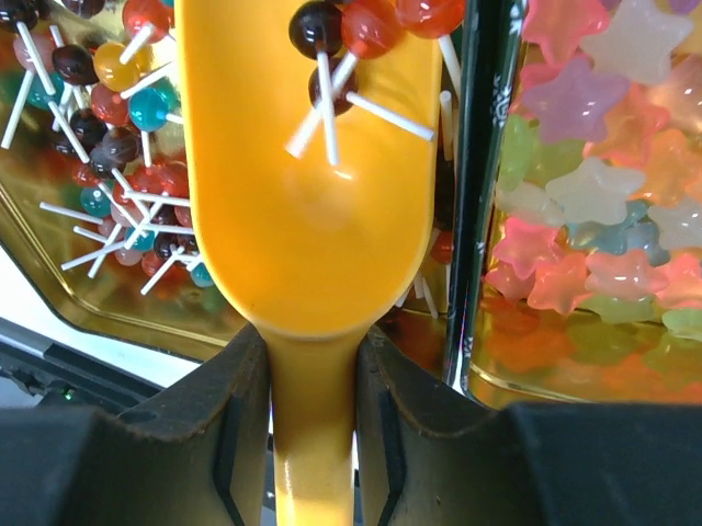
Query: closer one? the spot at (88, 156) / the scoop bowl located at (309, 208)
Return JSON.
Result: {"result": "scoop bowl located at (309, 208)"}
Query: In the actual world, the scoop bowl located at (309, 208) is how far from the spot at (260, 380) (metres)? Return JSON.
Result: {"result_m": 0.050}
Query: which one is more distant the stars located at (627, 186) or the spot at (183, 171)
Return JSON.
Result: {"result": "spot at (183, 171)"}
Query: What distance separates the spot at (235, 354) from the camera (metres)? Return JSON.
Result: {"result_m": 0.103}
